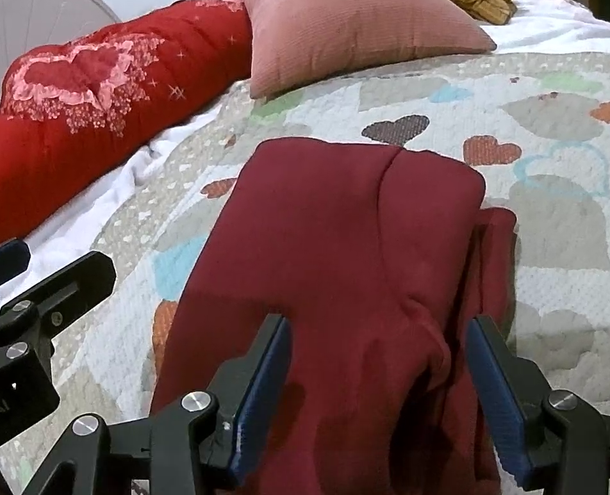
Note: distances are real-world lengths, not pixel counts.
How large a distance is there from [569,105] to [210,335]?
1.461 ft

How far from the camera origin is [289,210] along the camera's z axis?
0.256m

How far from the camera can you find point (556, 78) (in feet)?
1.418

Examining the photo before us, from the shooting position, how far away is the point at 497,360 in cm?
8.7

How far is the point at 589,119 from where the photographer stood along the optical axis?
0.338 metres

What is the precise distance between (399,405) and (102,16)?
1.960 metres

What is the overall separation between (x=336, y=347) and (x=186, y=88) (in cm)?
61.0

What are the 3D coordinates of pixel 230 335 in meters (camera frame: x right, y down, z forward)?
(-0.041, 0.048, 0.212)

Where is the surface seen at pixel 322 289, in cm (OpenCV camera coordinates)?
(0.9, 2.2, 21.1)

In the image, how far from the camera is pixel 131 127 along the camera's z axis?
1.899 ft

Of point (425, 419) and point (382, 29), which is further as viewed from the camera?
point (382, 29)

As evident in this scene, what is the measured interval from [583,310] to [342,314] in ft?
0.508

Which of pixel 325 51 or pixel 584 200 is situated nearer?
pixel 584 200

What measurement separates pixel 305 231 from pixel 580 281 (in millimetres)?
187

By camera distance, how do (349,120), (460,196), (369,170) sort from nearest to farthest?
(460,196)
(369,170)
(349,120)

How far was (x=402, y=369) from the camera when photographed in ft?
0.512

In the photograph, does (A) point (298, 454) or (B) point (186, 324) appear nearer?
(A) point (298, 454)

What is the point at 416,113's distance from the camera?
0.448 meters

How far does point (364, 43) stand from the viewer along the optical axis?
0.551 meters

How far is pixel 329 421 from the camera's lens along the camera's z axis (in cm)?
15.9

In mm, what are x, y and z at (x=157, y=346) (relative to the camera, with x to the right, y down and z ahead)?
(-116, 77, 288)

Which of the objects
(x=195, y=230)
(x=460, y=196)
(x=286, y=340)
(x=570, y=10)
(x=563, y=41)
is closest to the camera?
(x=286, y=340)

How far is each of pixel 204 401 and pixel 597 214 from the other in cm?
31.1
